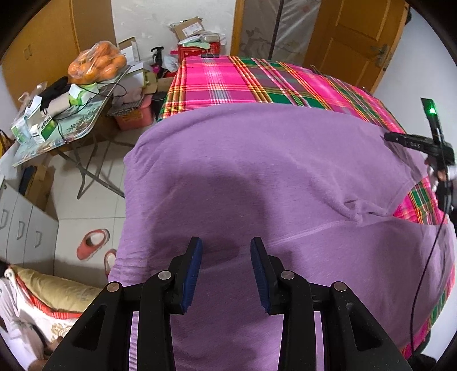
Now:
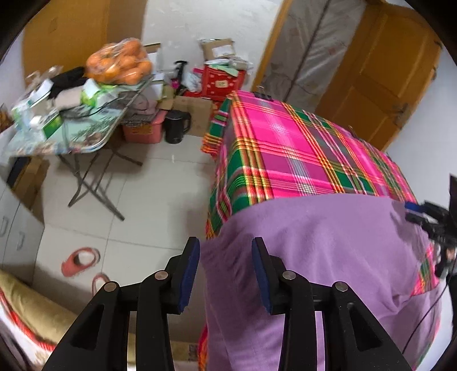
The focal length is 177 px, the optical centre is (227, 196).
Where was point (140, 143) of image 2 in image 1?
[134, 129]
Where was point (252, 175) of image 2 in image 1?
[171, 106]
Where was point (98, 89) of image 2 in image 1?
[80, 89]
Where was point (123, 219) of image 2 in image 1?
[126, 197]
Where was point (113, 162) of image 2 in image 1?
[111, 150]
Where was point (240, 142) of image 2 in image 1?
[170, 89]
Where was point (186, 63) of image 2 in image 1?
[162, 48]
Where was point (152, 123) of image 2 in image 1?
[140, 108]
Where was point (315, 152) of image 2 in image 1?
[248, 83]
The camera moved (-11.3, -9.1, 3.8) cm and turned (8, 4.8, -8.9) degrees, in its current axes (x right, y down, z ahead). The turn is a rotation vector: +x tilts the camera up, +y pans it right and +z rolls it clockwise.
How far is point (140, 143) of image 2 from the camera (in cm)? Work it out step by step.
Match in image 1: (134, 129)
Lens distortion: too large to triangulate
Depth ≈ 114.8 cm
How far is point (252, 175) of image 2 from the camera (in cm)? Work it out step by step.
Match in image 1: (171, 106)
Lens distortion: too large to triangulate
Depth ≈ 20.3 cm
